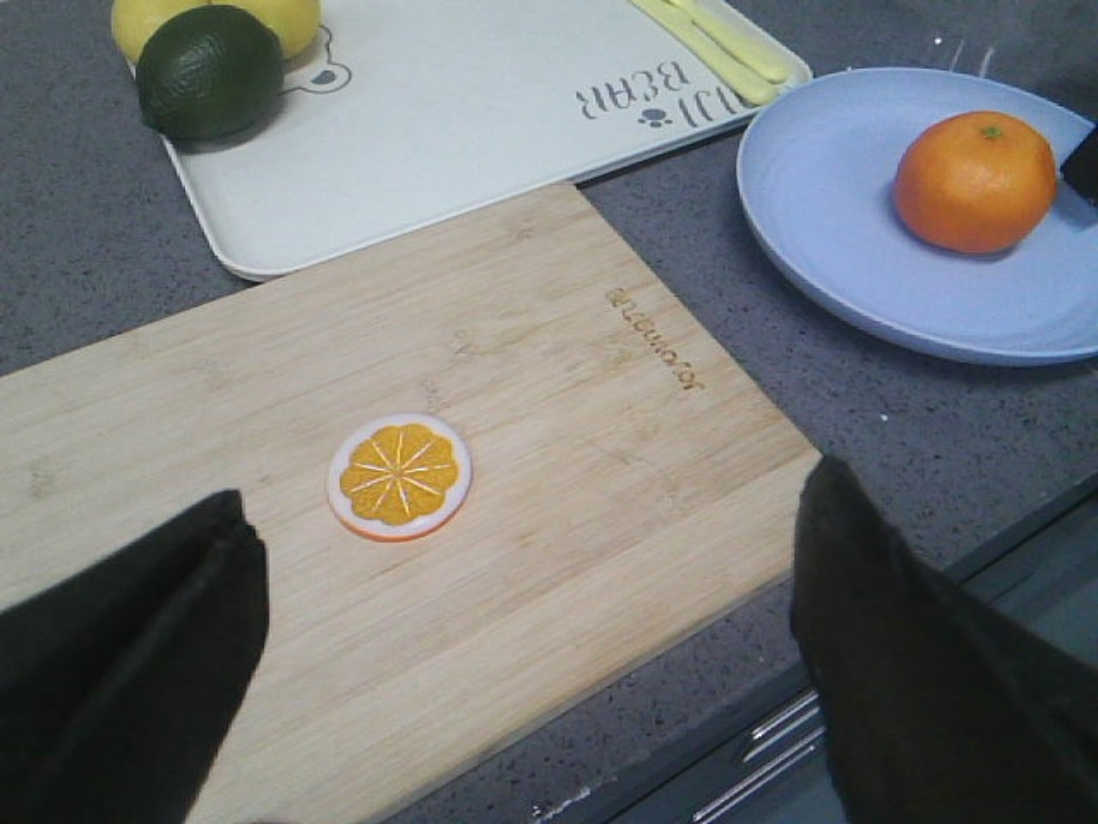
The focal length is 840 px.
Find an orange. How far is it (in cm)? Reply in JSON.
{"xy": [973, 187], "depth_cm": 40.5}
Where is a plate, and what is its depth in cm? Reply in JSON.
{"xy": [820, 153], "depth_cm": 48.7}
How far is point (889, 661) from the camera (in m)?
0.09
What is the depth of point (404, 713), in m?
0.28
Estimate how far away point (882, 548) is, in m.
0.09
